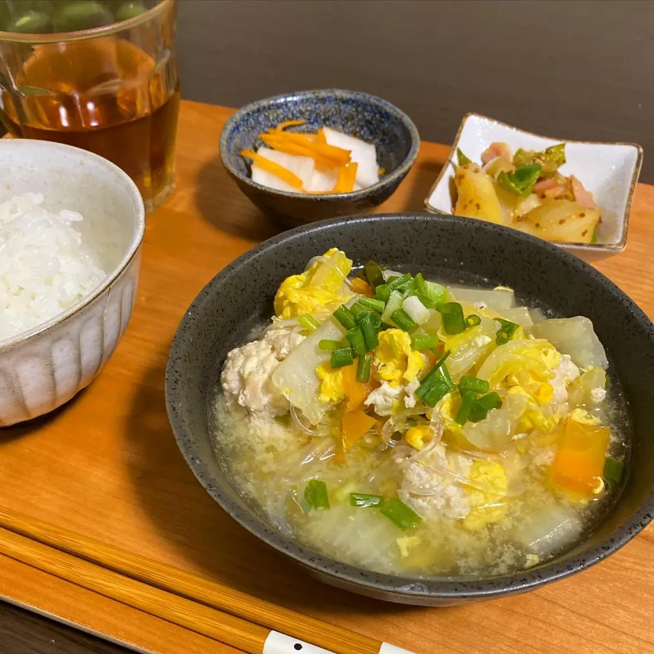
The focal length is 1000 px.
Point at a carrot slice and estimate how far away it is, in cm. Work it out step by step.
Pixel: (306, 148)
Opposite edges: (259, 135), (349, 159)
Apparent span = sqrt((349 - 259)^2 + (159 - 135)^2) = 93 px
Actual span: about 4.3 cm
Depth = focal length * actual span / apparent span = 1000 * 4.3 / 93 = 46.2 cm
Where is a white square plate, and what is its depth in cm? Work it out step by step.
Pixel: (580, 163)
Opposite edges: (452, 148), (631, 191)
Apparent span = sqrt((631 - 452)^2 + (191 - 148)^2) = 184 px
Actual span: about 8.7 cm
Depth = focal length * actual span / apparent span = 1000 * 8.7 / 184 = 47.3 cm
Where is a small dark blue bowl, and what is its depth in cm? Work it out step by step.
Pixel: (318, 116)
Opposite edges: (221, 157), (419, 142)
Apparent span = sqrt((419 - 221)^2 + (157 - 142)^2) = 199 px
Actual span: about 9.3 cm
Depth = focal length * actual span / apparent span = 1000 * 9.3 / 199 = 46.7 cm
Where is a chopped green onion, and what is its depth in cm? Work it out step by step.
Pixel: (436, 383)
Opposite edges: (426, 403), (449, 351)
Apparent span = sqrt((449 - 426)^2 + (403 - 351)^2) = 57 px
Actual span: about 1.9 cm
Depth = focal length * actual span / apparent span = 1000 * 1.9 / 57 = 33.3 cm
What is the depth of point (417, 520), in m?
0.331
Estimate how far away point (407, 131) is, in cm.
46.0
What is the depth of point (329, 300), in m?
0.360
